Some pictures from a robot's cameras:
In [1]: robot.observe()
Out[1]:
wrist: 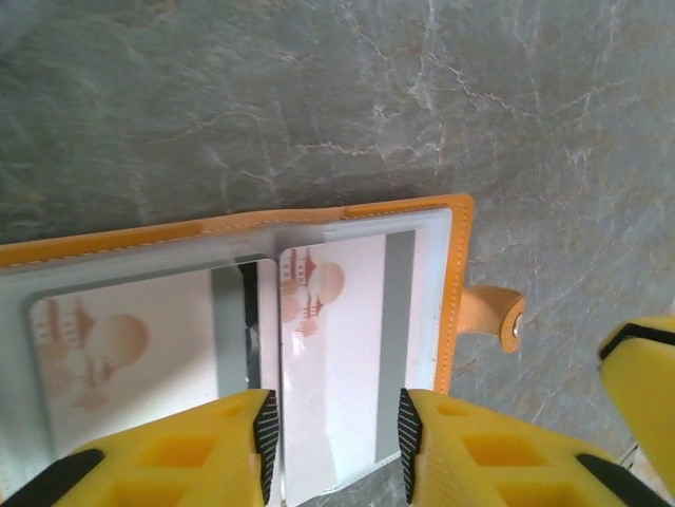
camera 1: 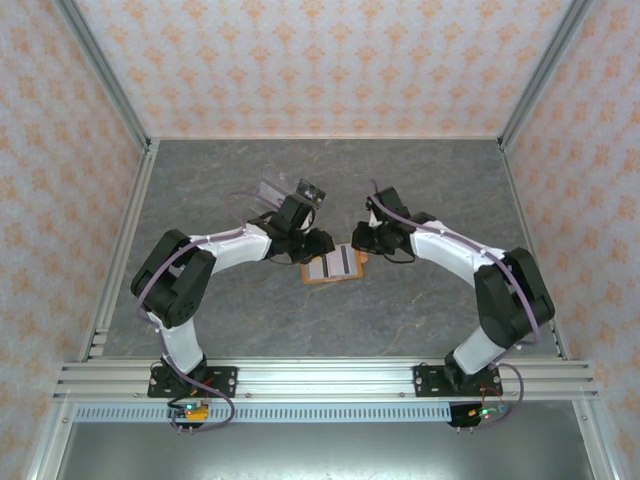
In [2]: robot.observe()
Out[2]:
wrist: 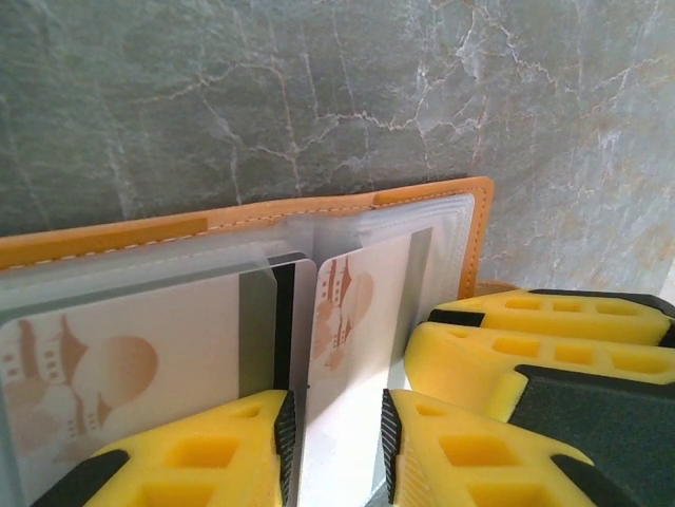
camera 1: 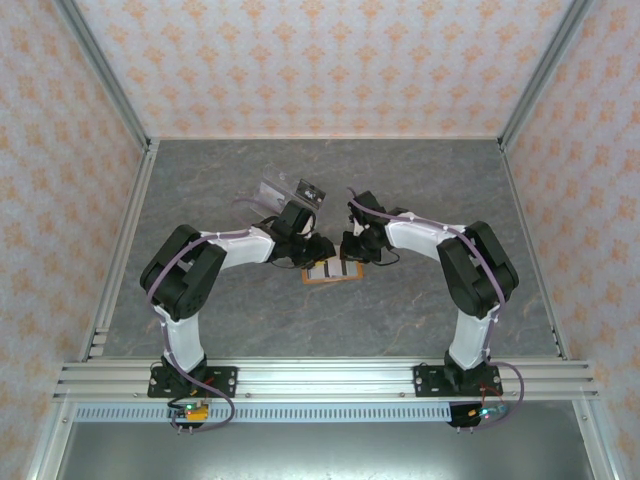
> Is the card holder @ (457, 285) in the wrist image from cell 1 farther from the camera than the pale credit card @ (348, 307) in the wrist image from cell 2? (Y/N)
Y
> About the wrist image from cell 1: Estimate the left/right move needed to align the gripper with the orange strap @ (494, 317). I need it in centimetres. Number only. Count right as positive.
6.0
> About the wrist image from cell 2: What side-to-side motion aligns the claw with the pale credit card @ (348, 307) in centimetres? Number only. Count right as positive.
0.2
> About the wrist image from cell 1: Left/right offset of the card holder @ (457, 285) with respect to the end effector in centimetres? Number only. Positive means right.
4.7
